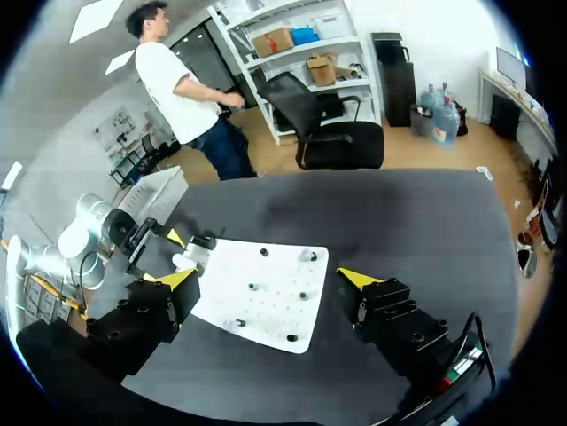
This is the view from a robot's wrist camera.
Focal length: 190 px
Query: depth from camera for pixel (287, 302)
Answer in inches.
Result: 9.4 in
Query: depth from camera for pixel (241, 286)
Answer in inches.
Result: 11.0 in
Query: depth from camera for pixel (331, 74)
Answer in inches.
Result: 49.1 in
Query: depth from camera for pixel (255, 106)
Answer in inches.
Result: 142.4 in
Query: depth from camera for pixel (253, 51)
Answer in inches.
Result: 53.1 in
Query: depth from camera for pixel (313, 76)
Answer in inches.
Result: 51.9 in
